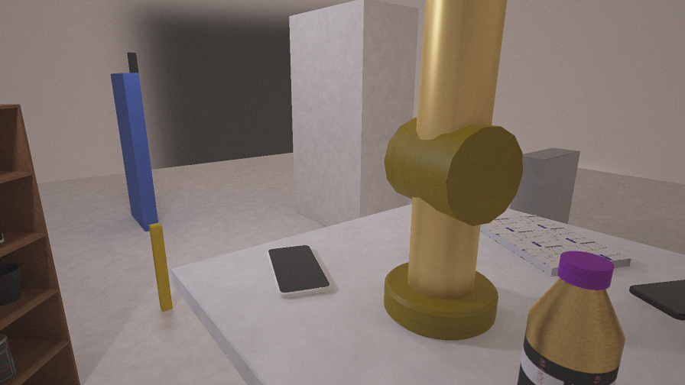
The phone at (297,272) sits 55 cm from the camera.
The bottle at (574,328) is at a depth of 24 cm.
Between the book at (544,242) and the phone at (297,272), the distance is 41 cm.
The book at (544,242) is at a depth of 65 cm.
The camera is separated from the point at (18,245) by 105 cm.
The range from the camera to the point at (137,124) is 247 cm.
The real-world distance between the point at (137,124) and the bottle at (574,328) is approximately 270 cm.
